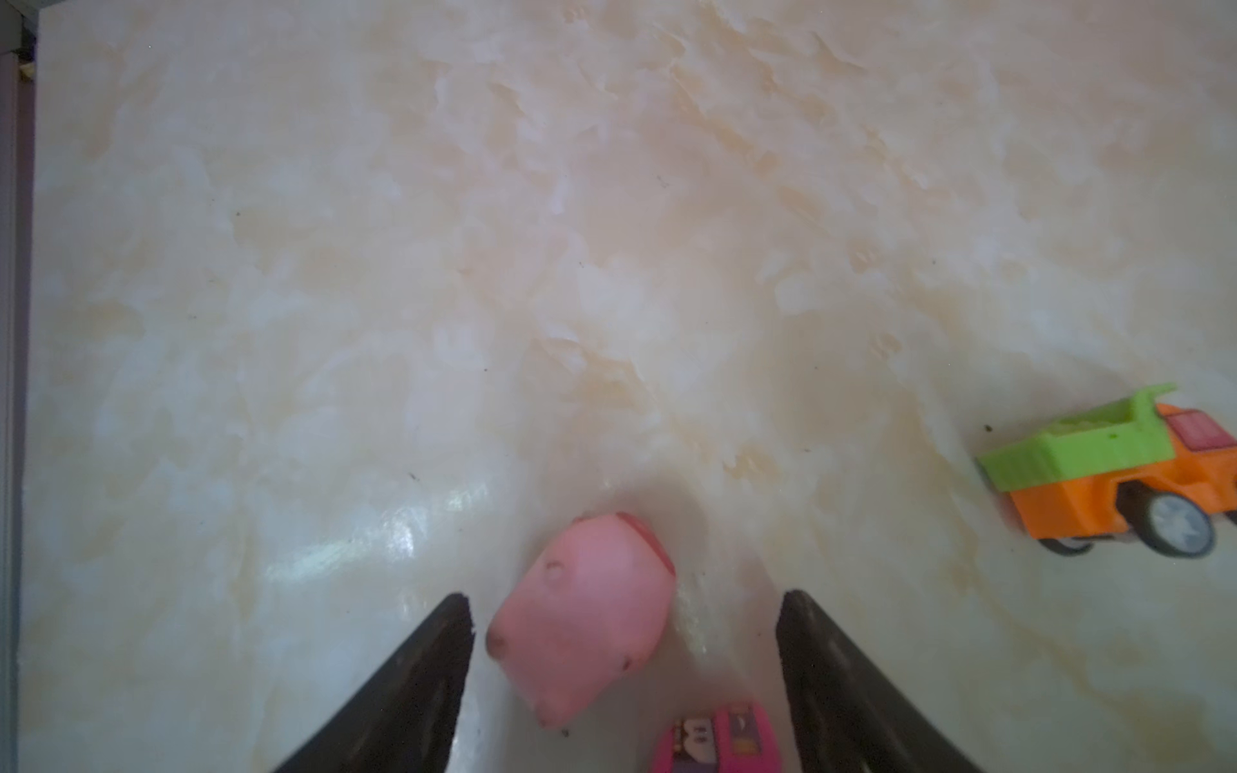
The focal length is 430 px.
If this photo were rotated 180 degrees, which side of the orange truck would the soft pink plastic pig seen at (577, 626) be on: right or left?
right
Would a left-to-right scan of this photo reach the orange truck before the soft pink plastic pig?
no
